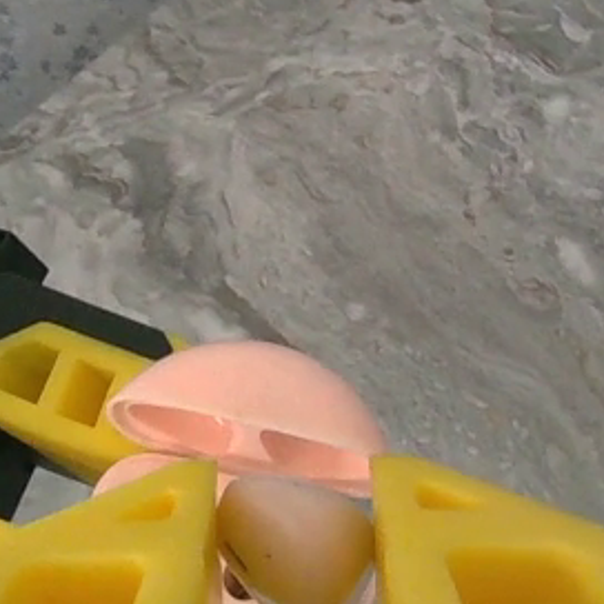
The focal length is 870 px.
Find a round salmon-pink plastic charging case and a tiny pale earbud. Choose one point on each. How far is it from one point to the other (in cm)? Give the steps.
Round salmon-pink plastic charging case: at (247, 405), depth ≈ 13.3 cm
Tiny pale earbud: at (296, 540), depth ≈ 8.6 cm
Offset across the image ≈ 0.7 cm
Depth offset = 13.3 - 8.6 = 4.7 cm
Straight-line distance = √(offset across the image² + depth offset²) = √(0.7² + 4.7²) = 4.8 cm
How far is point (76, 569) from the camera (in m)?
0.071
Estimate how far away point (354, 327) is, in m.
0.452
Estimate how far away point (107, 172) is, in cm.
60.8
